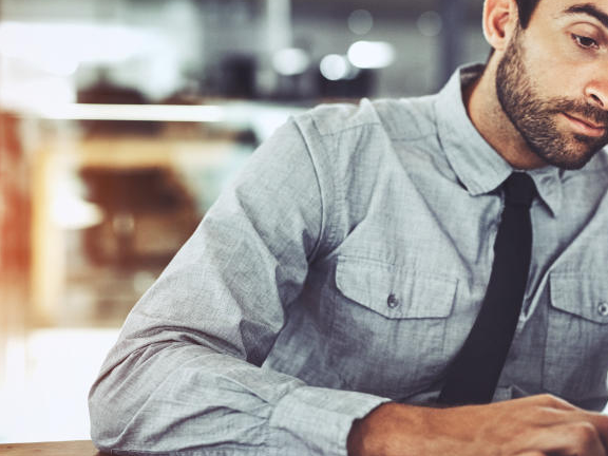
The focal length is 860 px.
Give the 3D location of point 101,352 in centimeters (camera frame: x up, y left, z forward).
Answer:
(-62, 101, 442)

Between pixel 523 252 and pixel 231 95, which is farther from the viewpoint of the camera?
pixel 231 95

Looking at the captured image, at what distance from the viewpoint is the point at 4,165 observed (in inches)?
172

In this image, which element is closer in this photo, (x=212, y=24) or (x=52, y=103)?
(x=52, y=103)

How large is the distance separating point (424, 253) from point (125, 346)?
17.8 inches

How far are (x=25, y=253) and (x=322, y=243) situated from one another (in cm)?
355

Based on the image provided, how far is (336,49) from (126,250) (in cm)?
416

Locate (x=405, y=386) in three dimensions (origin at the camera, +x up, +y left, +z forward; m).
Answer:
(-0.23, -0.15, 1.23)

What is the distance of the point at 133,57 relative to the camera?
6.14m

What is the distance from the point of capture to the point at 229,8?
6.67m

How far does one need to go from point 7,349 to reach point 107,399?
3.50 metres

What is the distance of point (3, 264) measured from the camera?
14.5 feet

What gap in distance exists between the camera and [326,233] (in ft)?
4.03

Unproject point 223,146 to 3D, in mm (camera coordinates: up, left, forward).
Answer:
(440, 432, 4652)

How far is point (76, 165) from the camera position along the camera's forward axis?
459 centimetres

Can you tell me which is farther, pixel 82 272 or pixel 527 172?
pixel 82 272

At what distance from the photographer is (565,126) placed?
123 cm

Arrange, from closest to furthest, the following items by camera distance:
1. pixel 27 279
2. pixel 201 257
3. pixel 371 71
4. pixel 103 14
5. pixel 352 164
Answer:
1. pixel 201 257
2. pixel 352 164
3. pixel 27 279
4. pixel 103 14
5. pixel 371 71

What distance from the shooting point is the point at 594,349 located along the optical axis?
131 centimetres

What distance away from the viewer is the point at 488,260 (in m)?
1.25

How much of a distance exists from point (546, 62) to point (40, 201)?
12.1 feet

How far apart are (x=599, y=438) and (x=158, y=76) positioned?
583 cm

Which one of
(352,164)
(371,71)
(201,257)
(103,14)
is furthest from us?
(371,71)
